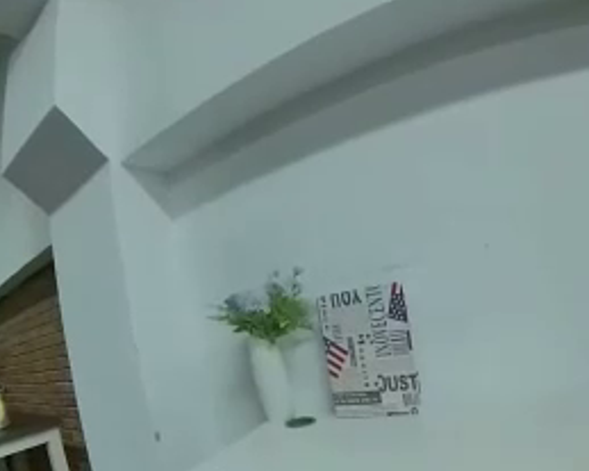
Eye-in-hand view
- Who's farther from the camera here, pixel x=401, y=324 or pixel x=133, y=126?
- Pixel x=133, y=126.
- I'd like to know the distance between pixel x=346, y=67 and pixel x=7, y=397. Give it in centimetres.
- 263.1cm.
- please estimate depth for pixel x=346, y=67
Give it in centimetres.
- 76.3cm.
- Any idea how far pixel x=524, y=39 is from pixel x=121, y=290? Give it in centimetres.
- 106.5cm.
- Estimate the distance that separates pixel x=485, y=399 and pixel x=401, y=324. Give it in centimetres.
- 22.4cm.
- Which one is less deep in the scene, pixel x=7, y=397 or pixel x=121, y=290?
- Pixel x=121, y=290.
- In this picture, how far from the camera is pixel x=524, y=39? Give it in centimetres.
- 62.5cm.
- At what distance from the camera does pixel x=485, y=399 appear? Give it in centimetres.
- 57.4cm.
